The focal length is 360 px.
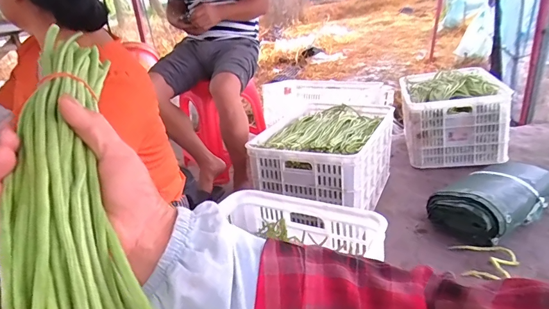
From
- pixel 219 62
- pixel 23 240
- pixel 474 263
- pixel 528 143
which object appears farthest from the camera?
pixel 528 143

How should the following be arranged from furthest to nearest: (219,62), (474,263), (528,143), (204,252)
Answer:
(528,143) → (219,62) → (474,263) → (204,252)

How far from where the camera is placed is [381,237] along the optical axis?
790 mm

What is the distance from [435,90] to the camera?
1.706 m

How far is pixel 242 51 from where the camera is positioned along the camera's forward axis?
153.1 centimetres

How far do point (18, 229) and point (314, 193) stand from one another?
3.501 ft

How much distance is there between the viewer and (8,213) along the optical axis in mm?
207

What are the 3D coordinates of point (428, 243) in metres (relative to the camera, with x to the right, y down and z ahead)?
(0.491, 0.285, 1.158)

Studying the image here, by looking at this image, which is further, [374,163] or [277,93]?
[277,93]

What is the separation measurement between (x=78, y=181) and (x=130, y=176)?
0.033m

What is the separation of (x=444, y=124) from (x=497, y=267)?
28.12 inches

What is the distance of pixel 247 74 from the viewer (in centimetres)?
146.8

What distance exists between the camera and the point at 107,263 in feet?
0.749

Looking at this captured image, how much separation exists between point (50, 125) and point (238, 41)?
1.381m

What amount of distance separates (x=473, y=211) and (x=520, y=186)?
236mm

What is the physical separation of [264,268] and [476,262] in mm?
1040

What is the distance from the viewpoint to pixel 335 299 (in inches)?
10.17

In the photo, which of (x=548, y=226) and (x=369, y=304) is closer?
(x=369, y=304)

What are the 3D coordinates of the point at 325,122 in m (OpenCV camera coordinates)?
(0.210, -0.133, 1.498)

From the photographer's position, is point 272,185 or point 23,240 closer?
point 23,240

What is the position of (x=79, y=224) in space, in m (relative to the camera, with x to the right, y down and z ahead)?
(-0.119, 0.043, 0.222)

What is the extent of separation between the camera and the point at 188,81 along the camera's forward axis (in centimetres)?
151.6

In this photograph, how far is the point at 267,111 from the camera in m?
1.998
